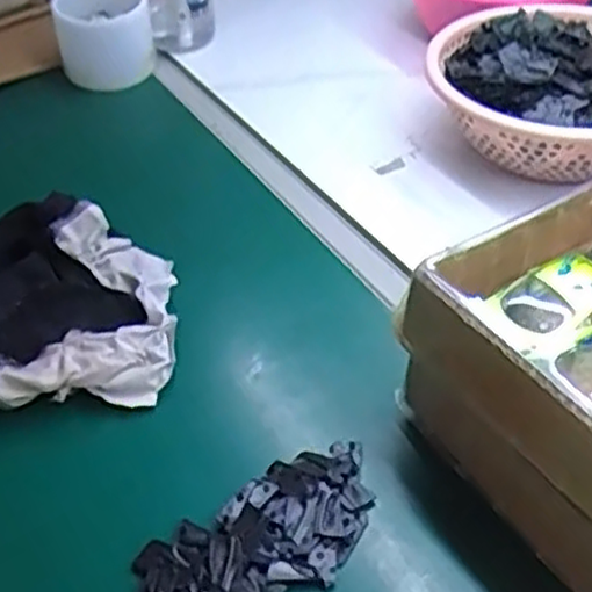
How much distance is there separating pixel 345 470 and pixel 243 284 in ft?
0.549

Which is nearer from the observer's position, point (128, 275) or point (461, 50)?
point (128, 275)

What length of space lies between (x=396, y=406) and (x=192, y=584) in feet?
0.518

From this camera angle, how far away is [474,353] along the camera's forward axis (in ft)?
1.315

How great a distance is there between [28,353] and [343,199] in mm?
320

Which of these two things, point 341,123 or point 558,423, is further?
point 341,123

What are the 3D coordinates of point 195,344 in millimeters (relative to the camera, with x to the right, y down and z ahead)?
(-63, 30, 530)

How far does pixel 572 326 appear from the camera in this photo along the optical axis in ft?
1.353

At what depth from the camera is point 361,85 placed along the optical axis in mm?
735

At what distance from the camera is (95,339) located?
50.7 centimetres

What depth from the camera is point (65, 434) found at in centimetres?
49.8

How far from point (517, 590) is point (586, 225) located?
0.666ft

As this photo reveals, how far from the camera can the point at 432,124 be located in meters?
0.659

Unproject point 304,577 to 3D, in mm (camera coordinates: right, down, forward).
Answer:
(4, 138, 421)

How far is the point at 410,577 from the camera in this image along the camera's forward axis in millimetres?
424

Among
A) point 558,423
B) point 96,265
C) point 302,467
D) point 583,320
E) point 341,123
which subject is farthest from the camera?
point 341,123

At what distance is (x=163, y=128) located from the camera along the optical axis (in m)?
0.724

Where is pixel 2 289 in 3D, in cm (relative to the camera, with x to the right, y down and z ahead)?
(-19.2, -0.4, 55.1)

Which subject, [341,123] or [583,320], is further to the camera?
[341,123]

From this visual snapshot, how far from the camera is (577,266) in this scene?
42.9 centimetres

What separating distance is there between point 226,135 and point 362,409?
313 mm

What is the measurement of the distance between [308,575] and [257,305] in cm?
19.7

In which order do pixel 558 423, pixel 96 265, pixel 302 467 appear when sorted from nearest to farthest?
pixel 558 423, pixel 302 467, pixel 96 265
